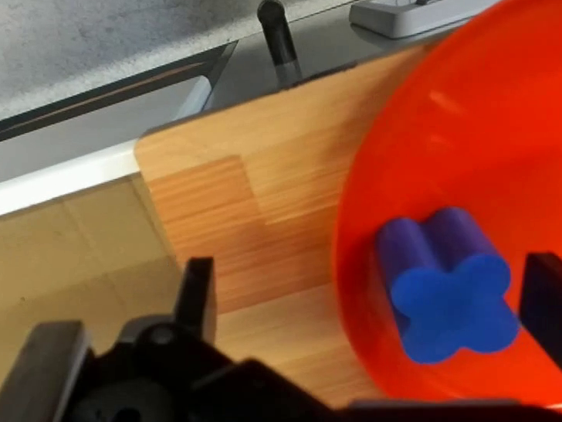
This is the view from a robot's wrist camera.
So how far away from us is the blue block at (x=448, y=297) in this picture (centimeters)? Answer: About 17.4 cm.
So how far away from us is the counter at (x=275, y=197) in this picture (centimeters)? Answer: About 20.9 cm.
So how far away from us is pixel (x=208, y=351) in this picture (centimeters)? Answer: About 10.8 cm.
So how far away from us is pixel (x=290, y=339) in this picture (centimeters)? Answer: About 23.3 cm.
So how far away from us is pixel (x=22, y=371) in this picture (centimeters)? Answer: About 10.1 cm.
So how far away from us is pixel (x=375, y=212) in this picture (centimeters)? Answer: About 19.6 cm.
